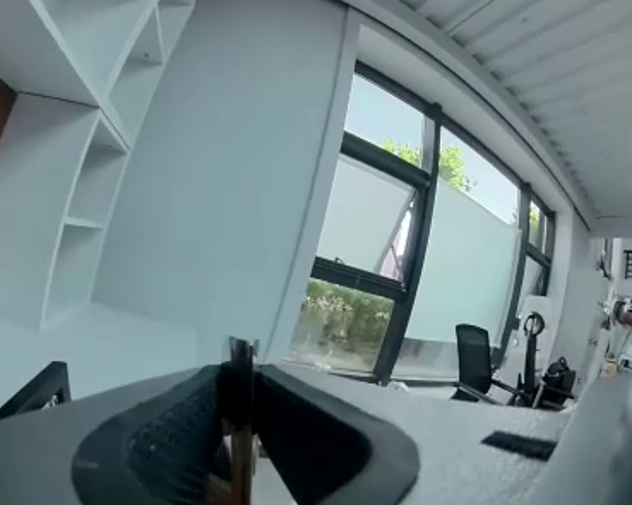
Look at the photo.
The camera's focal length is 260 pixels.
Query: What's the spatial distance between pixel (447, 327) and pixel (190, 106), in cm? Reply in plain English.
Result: The segment joining pixel (447, 327) and pixel (190, 106) has a length of 257.2 cm.
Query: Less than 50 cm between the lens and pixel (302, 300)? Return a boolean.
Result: false
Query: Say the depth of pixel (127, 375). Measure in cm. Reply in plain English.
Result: Pixel (127, 375) lies at roughly 39.9 cm from the camera.
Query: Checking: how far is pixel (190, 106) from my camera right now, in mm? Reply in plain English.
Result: From where the picture was taken, pixel (190, 106) is about 968 mm away.
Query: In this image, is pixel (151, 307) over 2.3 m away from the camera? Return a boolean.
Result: false
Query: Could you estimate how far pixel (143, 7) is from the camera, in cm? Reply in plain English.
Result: The estimated depth of pixel (143, 7) from the camera is 36.7 cm.
